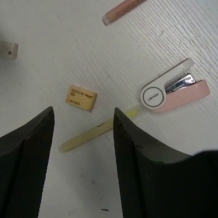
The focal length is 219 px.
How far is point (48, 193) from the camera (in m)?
0.29
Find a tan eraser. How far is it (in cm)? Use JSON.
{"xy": [82, 98], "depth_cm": 25.6}
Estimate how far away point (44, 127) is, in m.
0.12
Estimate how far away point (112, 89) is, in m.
0.26
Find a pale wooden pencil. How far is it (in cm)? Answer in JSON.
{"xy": [92, 135], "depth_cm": 26.2}
